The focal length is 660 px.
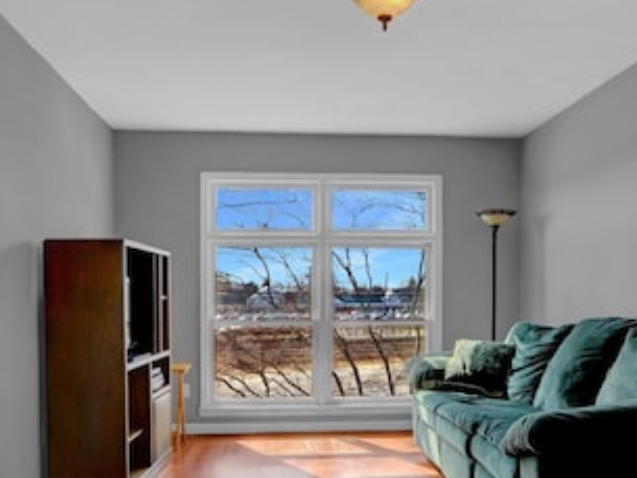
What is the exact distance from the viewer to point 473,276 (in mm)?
5549

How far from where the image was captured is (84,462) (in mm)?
3563

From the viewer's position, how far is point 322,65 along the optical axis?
3872 mm

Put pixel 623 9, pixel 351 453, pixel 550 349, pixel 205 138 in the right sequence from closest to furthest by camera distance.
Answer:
pixel 623 9, pixel 550 349, pixel 351 453, pixel 205 138

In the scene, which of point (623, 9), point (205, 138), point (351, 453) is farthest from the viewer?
point (205, 138)

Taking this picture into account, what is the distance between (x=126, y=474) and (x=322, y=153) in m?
3.01

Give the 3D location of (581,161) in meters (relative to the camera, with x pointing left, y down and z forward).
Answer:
(-1.81, -0.52, 4.56)

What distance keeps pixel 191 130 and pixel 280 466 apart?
109 inches

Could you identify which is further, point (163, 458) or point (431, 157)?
point (431, 157)

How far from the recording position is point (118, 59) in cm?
382

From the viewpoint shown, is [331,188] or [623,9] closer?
[623,9]

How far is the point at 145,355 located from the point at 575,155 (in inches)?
127

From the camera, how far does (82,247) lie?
3.66m

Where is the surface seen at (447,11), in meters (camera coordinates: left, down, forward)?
(-0.60, -1.05, 3.16)

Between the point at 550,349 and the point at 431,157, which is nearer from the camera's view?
the point at 550,349

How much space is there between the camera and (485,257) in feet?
18.2

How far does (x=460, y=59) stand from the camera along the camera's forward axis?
3.77 m

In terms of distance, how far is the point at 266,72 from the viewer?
399cm

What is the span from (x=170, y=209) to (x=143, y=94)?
1184 millimetres

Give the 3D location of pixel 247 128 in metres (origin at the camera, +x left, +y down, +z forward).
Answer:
(0.56, -0.86, 5.35)

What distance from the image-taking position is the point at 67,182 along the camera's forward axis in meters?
4.23

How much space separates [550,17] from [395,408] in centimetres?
332

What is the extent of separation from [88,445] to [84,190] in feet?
5.92
